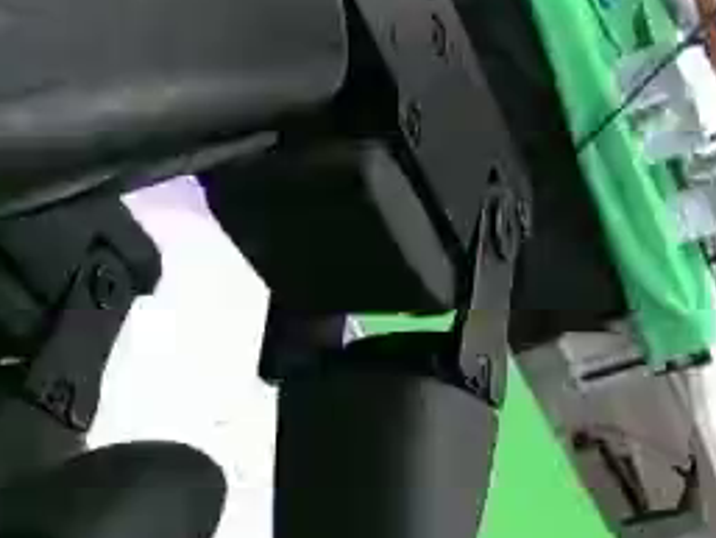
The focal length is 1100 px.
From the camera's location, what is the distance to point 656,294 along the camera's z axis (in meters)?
0.96

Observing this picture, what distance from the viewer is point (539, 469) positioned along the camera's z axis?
2.363ft

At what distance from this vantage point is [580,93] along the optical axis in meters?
0.94

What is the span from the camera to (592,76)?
93.4 centimetres

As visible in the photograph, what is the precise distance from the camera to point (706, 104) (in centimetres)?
100.5

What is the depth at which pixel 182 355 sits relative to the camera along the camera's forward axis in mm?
376

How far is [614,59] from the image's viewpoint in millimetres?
976
